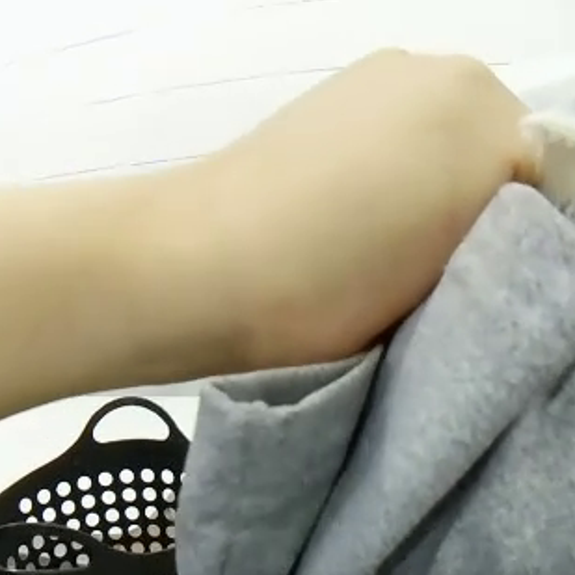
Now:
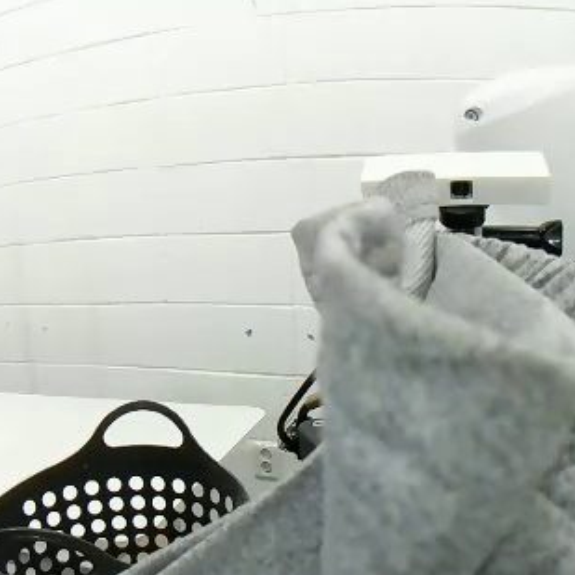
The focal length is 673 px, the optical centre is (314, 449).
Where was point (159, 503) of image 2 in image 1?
[149, 494]
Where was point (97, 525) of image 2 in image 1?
[91, 519]
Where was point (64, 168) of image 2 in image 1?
[39, 171]
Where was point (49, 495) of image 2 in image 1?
[44, 493]
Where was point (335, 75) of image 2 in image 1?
[303, 66]
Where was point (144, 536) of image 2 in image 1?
[137, 527]
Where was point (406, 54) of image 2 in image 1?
[372, 42]
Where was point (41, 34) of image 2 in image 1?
[10, 40]
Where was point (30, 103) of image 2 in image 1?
[3, 109]
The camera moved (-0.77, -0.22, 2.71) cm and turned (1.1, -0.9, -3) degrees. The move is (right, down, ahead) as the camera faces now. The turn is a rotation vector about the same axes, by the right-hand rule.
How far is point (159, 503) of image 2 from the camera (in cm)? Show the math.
In image 1: (149, 494)
Lens distortion: small
With the camera's turn undone = (149, 494) rotated by (-1.1, 0.9, 3) degrees = (157, 498)
Disparity in y = 498 − 503 = -5 px, too small to triangulate
Depth ≈ 65.1 cm
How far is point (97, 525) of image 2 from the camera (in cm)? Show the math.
In image 1: (91, 519)
Lens distortion: too large to triangulate
Depth ≈ 63.8 cm
